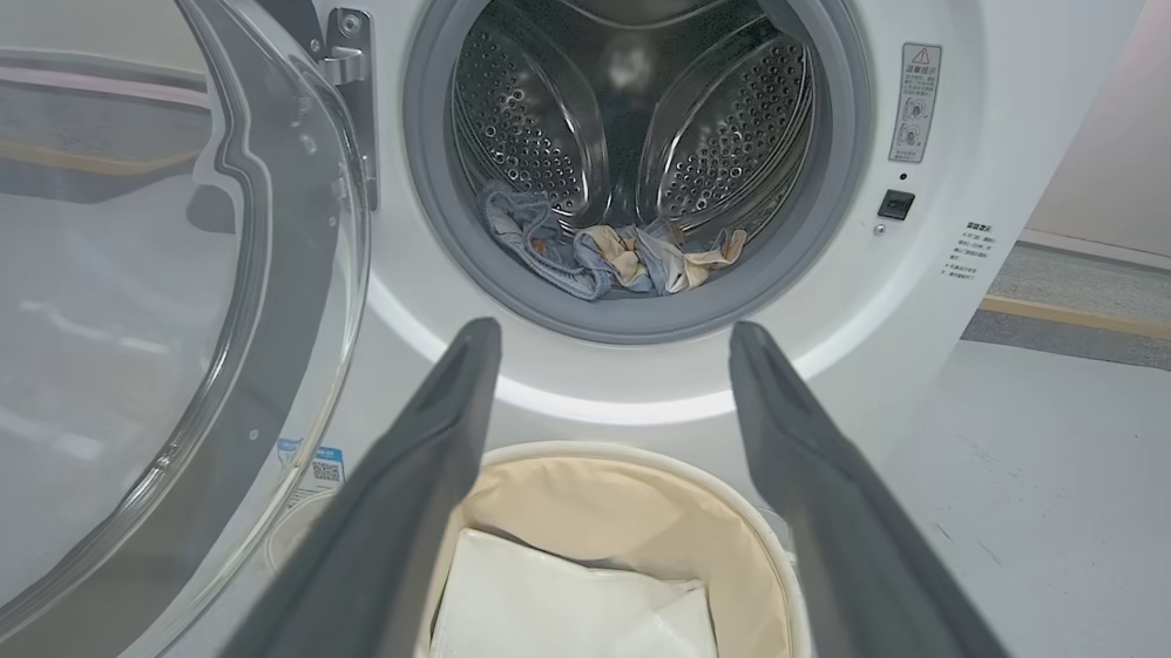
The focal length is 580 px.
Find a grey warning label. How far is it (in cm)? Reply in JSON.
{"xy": [920, 54], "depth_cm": 38.1}
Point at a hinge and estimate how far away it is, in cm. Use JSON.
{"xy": [351, 42], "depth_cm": 38.2}
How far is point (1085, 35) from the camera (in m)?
0.356
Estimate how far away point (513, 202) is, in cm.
53.0
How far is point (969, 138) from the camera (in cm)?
39.8
